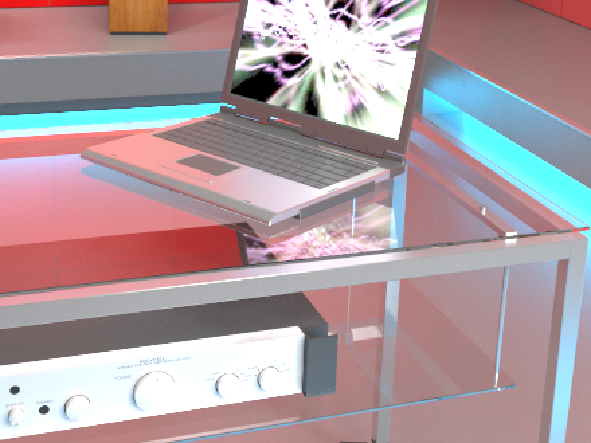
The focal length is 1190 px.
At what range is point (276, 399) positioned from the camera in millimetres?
1460

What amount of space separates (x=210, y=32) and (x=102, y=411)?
309 centimetres

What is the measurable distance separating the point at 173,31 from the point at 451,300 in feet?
6.20

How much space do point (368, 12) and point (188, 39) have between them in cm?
267

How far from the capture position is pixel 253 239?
1.38 meters

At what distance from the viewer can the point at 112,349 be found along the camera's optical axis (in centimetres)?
137

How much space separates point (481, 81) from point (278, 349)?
8.58 ft

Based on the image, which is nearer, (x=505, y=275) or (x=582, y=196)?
(x=505, y=275)

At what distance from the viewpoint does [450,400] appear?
2422 mm

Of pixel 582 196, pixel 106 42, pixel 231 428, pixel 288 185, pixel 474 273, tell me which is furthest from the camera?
pixel 106 42

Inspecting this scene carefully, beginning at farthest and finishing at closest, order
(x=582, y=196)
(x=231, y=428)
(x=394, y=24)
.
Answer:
(x=582, y=196) → (x=394, y=24) → (x=231, y=428)

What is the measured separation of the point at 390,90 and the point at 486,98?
2326 millimetres

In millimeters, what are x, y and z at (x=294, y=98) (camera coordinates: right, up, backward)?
(-1, 175, -1692)

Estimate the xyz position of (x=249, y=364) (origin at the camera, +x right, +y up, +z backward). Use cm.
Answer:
(-5, -17, -141)

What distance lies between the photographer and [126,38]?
13.8ft

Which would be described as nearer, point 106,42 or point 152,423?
point 152,423

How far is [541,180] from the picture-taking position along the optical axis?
12.1 ft

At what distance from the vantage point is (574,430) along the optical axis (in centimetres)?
233

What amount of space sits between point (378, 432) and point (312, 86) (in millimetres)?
723

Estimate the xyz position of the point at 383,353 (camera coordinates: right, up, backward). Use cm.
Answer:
(12, -17, -158)

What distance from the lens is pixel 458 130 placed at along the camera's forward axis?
4.15 metres

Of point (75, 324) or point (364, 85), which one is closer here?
point (75, 324)

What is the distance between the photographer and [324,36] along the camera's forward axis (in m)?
1.66
